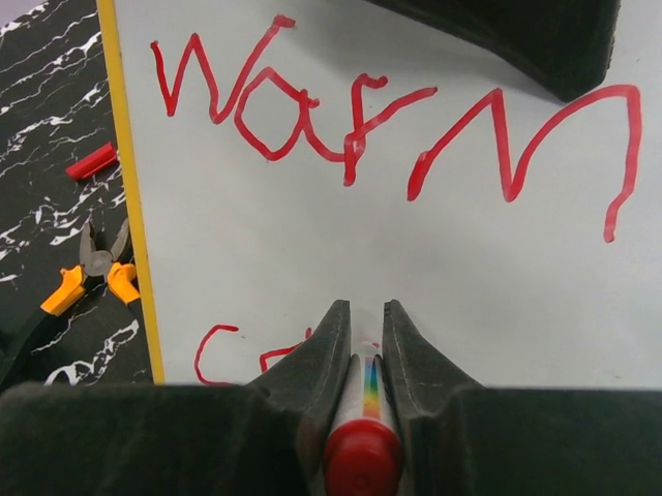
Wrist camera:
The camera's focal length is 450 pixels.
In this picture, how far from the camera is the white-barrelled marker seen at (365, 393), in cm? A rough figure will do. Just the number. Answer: 8
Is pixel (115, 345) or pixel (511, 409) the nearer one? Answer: pixel (511, 409)
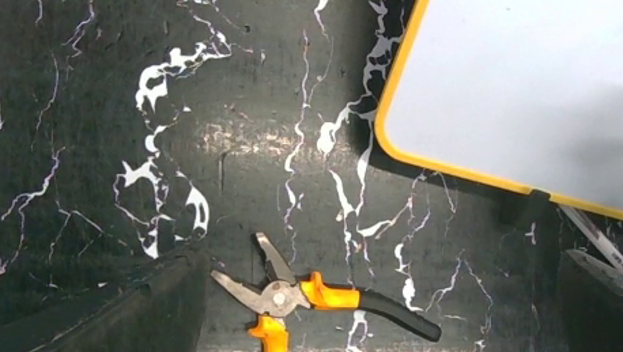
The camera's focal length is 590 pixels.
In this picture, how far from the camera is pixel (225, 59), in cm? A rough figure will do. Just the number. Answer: 36
